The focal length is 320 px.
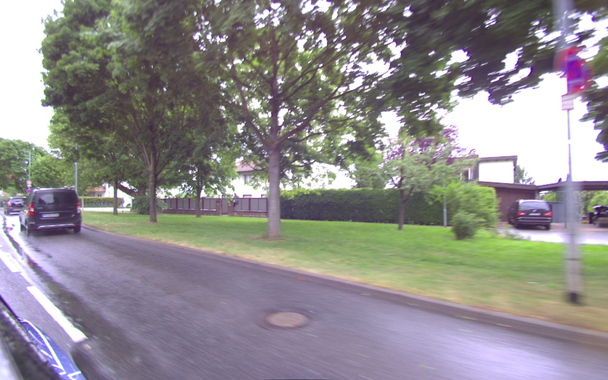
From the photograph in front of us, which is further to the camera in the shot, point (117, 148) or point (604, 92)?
point (117, 148)

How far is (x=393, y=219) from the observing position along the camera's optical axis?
22.6 meters

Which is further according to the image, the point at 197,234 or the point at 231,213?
the point at 231,213

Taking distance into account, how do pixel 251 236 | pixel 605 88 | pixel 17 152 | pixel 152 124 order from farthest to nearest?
1. pixel 17 152
2. pixel 152 124
3. pixel 251 236
4. pixel 605 88

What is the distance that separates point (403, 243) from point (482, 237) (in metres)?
3.98

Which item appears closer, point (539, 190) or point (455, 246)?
point (455, 246)

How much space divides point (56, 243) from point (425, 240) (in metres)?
12.0

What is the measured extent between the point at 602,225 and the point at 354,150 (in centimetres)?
1736

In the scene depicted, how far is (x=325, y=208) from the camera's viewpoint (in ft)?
84.1

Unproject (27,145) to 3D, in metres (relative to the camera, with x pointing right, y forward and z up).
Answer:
(-44.80, 51.99, 6.94)

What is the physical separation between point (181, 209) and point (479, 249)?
34.2 m

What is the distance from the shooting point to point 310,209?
26366 mm

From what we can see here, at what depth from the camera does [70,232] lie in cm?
1304

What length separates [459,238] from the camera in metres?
11.7

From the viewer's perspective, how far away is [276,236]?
33.5 feet

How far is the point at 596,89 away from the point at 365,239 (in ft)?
22.7

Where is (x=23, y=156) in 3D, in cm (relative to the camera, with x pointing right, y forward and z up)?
(-4433, 5083, 509)

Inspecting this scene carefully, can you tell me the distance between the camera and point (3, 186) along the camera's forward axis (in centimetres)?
5084

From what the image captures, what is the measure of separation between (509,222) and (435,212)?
8.61 metres

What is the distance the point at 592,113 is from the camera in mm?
7507

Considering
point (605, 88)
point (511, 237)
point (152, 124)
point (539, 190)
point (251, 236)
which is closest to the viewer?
point (605, 88)

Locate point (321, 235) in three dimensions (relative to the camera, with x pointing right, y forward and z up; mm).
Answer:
(857, 11970, -1706)

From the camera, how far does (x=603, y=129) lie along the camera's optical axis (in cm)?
806
